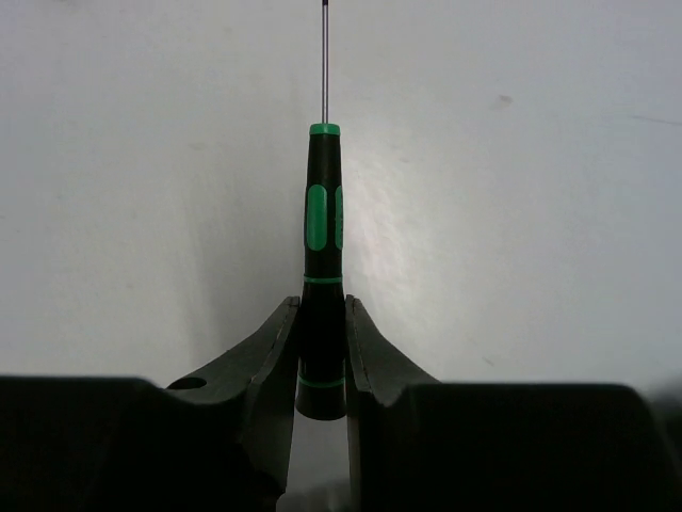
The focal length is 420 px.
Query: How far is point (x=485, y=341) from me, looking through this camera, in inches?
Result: 9.2
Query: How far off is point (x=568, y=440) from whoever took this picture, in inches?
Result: 1.2
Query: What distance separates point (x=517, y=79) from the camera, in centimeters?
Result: 23.2
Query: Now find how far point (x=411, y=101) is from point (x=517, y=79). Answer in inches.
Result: 2.4
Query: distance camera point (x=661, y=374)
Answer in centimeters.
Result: 23.5
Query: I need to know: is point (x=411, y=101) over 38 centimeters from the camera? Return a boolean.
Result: False
